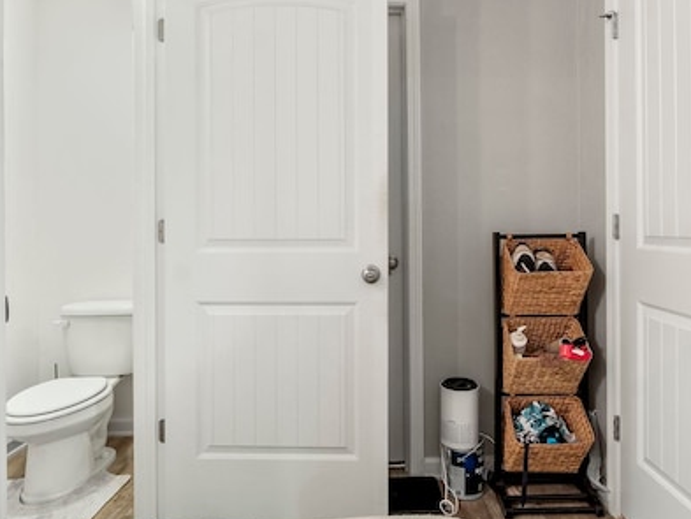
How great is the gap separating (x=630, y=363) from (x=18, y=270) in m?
2.86

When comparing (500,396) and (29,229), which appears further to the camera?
(29,229)

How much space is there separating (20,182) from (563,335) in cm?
270

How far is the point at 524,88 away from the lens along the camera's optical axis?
7.66ft

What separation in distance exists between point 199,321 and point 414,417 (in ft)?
3.30

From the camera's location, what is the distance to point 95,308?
2.83m

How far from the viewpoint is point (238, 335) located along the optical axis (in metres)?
2.07

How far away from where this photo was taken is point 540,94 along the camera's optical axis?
2.33m

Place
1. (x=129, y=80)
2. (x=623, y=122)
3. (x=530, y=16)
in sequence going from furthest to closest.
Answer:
(x=129, y=80)
(x=530, y=16)
(x=623, y=122)

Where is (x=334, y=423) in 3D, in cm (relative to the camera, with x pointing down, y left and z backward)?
(59, 3, -206)

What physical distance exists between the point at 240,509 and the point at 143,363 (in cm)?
64

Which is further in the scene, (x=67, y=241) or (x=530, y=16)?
(x=67, y=241)

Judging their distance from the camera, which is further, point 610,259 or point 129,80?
point 129,80

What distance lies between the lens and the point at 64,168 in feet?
9.81

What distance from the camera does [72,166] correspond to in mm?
2990

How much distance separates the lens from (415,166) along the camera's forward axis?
2.35 m

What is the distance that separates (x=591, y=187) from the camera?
223cm

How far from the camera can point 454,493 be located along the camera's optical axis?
221cm

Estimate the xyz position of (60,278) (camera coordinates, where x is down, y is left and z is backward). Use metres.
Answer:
(0.09, 1.49, -3.04)

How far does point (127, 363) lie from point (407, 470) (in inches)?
57.5

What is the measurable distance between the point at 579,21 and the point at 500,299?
1253 millimetres

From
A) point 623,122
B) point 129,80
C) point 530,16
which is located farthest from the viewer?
point 129,80

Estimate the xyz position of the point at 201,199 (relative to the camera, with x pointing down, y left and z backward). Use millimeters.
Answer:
(-222, 521, -2050)
